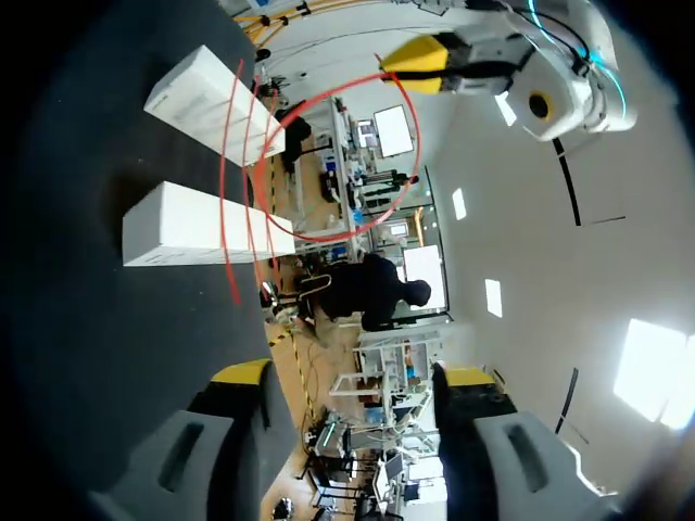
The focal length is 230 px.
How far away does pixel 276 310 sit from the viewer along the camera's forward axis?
176.0cm

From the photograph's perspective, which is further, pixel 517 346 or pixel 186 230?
pixel 517 346

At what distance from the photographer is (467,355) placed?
4.19 metres

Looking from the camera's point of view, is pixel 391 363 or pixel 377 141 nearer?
pixel 377 141

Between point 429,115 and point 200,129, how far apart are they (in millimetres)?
4188

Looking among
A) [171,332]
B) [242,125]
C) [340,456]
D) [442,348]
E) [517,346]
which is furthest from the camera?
[442,348]

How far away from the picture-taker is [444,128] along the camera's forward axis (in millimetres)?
3715

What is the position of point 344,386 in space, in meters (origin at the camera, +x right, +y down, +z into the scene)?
(-0.136, 1.930, 3.296)

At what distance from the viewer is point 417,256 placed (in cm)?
218.6

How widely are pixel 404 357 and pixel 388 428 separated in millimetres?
2171

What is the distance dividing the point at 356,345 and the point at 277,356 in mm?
3048

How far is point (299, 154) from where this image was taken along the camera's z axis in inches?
69.37

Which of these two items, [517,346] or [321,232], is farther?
[517,346]

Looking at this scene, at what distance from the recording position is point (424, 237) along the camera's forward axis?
16.757 ft

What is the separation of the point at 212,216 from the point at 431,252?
2135 millimetres

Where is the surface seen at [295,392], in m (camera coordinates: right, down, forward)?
(-0.542, 1.194, 1.883)

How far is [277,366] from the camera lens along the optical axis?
1.71 metres

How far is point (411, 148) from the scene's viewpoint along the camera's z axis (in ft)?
6.95

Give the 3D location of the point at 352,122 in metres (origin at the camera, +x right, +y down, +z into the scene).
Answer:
(-0.010, -1.601, 2.190)

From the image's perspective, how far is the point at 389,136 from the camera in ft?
7.19

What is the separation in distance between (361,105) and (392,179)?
1.42 m

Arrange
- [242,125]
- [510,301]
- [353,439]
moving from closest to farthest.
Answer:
[242,125] → [353,439] → [510,301]

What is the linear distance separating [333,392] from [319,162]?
3704mm
